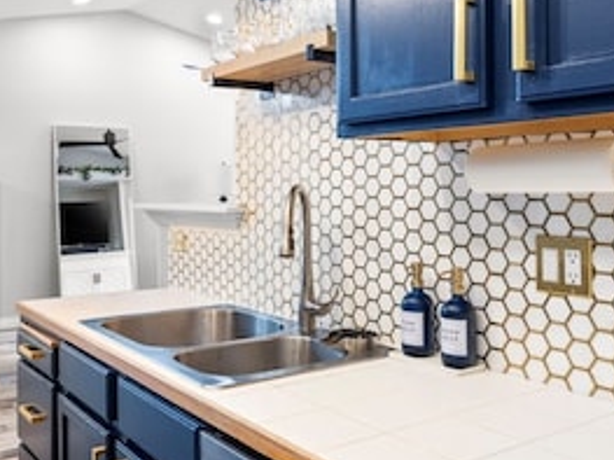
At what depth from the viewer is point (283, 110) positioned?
2.32 meters

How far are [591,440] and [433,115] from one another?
61 centimetres

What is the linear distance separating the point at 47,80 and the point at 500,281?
238 inches

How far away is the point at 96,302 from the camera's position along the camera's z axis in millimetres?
2459

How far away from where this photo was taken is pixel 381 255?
1931 millimetres

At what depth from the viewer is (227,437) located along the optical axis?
1365mm

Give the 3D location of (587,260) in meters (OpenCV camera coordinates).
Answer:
(0.54, 0.05, 1.46)

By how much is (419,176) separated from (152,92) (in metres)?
5.99

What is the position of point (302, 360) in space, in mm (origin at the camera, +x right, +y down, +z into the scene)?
(-21, 354, 1987)

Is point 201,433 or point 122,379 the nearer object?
point 201,433

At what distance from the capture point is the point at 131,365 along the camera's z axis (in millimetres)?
1667

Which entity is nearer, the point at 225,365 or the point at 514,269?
the point at 514,269

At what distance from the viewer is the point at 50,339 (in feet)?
7.14

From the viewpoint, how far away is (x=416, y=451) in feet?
3.79

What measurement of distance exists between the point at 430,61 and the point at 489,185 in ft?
1.06

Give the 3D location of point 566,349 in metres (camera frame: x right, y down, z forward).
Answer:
(0.51, 0.23, 1.51)

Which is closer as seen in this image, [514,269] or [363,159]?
[514,269]

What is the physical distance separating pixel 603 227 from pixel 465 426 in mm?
477

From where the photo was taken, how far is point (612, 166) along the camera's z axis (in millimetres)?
1291

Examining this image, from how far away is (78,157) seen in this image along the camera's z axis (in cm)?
679

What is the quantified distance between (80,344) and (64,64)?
550 centimetres
